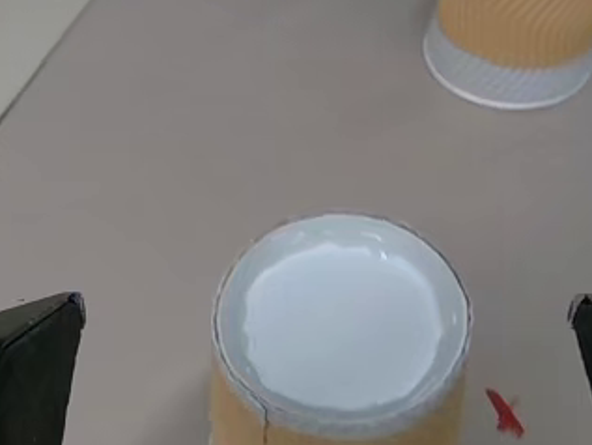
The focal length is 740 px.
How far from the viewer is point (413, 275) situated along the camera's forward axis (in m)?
0.155

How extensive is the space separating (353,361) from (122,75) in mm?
217

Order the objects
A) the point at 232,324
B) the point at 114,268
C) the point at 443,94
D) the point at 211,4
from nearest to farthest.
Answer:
1. the point at 232,324
2. the point at 114,268
3. the point at 443,94
4. the point at 211,4

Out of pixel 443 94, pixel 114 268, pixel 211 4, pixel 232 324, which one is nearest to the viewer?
pixel 232 324

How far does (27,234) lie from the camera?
0.266 meters

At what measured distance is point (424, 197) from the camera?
0.271 m

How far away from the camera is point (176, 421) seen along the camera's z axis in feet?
0.714

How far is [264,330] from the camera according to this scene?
0.147 meters

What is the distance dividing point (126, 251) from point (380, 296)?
0.436 ft

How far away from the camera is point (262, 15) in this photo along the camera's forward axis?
1.124 feet

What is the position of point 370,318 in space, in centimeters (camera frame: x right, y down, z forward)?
(1.5, 2.0, 14.9)

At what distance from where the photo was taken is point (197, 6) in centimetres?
34.9

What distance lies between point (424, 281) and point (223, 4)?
23.3cm

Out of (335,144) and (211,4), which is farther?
(211,4)

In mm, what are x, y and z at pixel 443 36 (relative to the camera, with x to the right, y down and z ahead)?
(58, -73, 300)

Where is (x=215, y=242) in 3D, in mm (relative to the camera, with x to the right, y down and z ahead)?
(-29, 7, 261)

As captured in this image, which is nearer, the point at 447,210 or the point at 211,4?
the point at 447,210

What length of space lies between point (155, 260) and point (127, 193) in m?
0.035

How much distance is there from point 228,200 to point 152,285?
44 millimetres

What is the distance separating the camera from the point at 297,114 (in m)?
0.300

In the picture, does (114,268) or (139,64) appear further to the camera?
(139,64)

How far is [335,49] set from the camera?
32.6 cm

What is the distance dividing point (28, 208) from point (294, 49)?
0.132 meters
